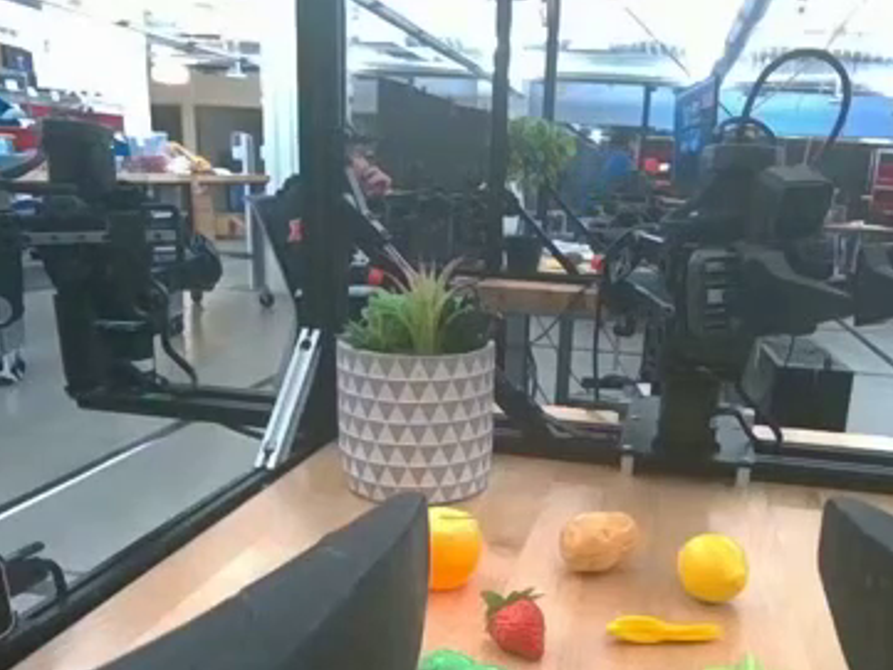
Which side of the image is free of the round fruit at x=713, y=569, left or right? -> left
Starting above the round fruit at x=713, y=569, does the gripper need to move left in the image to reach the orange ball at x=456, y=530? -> yes
